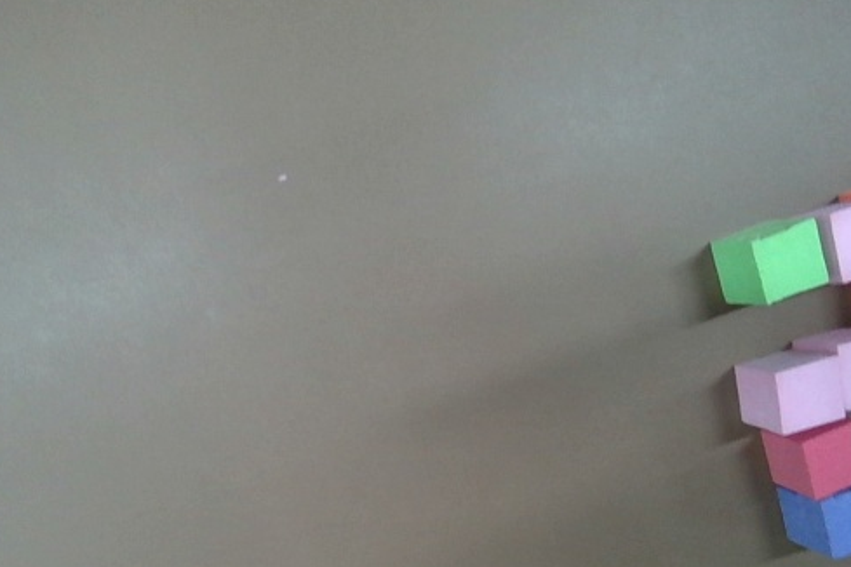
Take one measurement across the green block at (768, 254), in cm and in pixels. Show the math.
True size ≈ 6.7 cm
Edge pixels: (760, 226), (781, 297)
Size in the image = √((781 − 760)² + (297 − 226)²) = 74 px
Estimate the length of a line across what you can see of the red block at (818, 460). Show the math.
True size ≈ 6.7 cm
Edge pixels: (814, 429), (823, 498)
Size in the image = √((823 − 814)² + (498 − 429)²) = 70 px
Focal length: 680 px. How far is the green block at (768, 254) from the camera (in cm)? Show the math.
Distance from the camera = focal length × true size ÷ size in the image = 680 × 6.7 ÷ 74 = 61.6 cm
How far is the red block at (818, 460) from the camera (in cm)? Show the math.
Distance from the camera = focal length × true size ÷ size in the image = 680 × 6.7 ÷ 70 = 65.1 cm
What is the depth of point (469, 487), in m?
0.65
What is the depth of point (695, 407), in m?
0.66
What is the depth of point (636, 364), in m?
0.64
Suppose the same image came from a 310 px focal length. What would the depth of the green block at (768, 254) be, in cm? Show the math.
Distance from the camera = focal length × true size ÷ size in the image = 310 × 6.7 ÷ 74 = 28.1 cm
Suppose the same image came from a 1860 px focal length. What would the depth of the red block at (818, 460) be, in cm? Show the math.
Distance from the camera = focal length × true size ÷ size in the image = 1860 × 6.7 ÷ 70 = 178.0 cm
